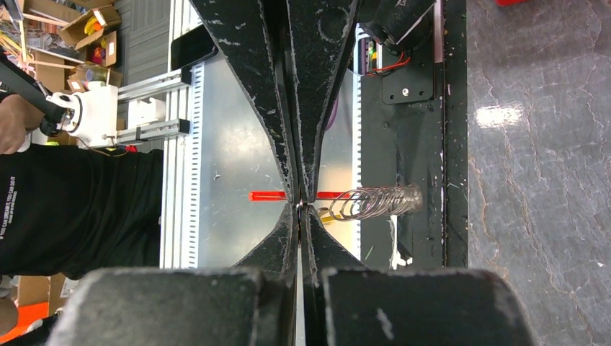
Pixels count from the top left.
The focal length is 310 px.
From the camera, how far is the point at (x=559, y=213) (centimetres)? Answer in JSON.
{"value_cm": 34.5}

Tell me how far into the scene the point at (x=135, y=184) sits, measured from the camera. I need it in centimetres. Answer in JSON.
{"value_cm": 89.9}

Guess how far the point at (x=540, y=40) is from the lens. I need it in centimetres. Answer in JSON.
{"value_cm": 36.1}

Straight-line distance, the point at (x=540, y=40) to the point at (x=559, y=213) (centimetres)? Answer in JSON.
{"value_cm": 20.2}

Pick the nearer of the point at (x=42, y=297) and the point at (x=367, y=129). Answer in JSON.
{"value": "point at (x=367, y=129)"}

